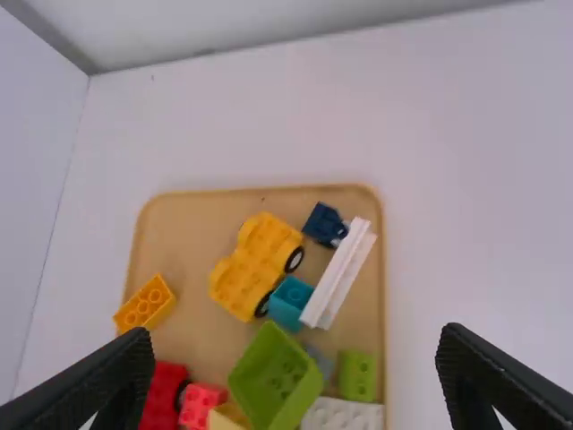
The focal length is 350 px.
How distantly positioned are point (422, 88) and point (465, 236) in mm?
162

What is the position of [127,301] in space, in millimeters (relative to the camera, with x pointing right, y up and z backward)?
(-183, -91, -381)

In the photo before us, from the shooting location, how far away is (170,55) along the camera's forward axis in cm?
47.7

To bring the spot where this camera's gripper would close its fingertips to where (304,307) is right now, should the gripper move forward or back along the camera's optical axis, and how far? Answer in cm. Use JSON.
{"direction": "forward", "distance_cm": 20.4}

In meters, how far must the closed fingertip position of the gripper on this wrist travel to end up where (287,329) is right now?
0.23

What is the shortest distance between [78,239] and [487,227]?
1.484 ft

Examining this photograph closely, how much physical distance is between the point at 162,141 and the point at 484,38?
1.260 feet

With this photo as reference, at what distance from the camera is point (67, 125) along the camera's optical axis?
46.2 centimetres

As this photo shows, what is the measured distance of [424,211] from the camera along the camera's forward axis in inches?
12.70

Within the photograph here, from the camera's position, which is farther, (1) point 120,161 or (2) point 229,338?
(1) point 120,161

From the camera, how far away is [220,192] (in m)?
0.39

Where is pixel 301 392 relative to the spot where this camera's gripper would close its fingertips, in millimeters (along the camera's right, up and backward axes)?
(5, -90, -154)

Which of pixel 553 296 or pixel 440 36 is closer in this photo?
pixel 553 296

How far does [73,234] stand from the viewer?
43.2 centimetres

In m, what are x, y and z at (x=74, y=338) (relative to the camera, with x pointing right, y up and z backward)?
(-0.245, -0.133, -0.386)

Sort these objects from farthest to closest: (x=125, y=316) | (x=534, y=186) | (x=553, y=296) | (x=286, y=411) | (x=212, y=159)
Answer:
(x=212, y=159), (x=125, y=316), (x=534, y=186), (x=553, y=296), (x=286, y=411)

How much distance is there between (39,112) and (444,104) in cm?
46.9

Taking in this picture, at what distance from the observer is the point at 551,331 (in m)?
0.27

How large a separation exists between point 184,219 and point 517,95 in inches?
14.28

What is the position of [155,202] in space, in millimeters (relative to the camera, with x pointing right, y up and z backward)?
(-164, 19, -411)

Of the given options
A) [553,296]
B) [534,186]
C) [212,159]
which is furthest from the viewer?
[212,159]

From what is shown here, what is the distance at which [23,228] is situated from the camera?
0.40 metres

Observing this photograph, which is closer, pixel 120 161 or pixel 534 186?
pixel 534 186

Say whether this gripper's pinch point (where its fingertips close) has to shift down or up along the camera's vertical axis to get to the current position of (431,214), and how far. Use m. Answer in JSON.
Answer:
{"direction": "up", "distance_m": 0.038}

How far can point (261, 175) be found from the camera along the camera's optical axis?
383 mm

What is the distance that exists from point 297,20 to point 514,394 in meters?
0.44

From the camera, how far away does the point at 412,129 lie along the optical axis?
1.153 feet
